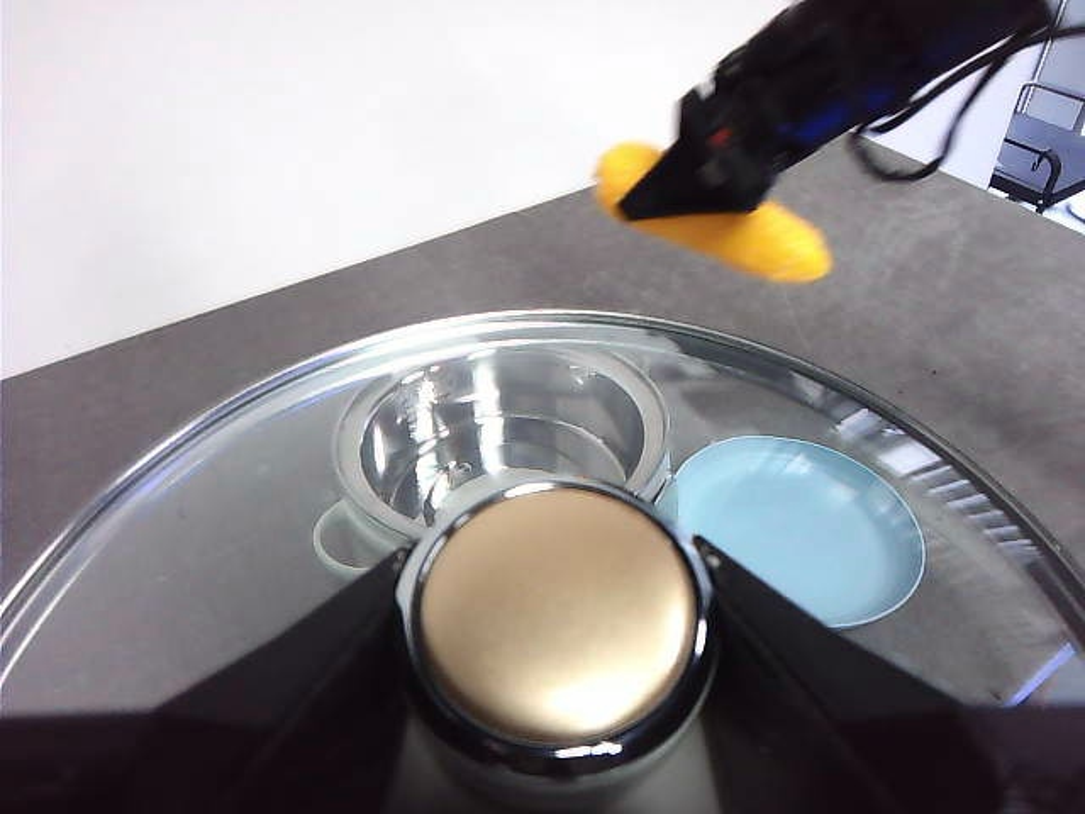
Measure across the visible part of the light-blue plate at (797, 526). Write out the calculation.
Actual span ≈ 19.8 cm
Opposite edges: (698, 451), (914, 589)
Apparent span = √((914 − 698)² + (589 − 451)²) = 256 px
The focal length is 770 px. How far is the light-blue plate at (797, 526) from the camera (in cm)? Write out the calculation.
Distance from the camera = focal length × actual span / apparent span = 770 × 19.8 / 256 = 59.6 cm
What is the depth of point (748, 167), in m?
0.396
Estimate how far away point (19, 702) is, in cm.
16.1
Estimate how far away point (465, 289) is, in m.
0.892
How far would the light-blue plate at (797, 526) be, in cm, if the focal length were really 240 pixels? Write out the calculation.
Distance from the camera = focal length × actual span / apparent span = 240 × 19.8 / 256 = 18.6 cm
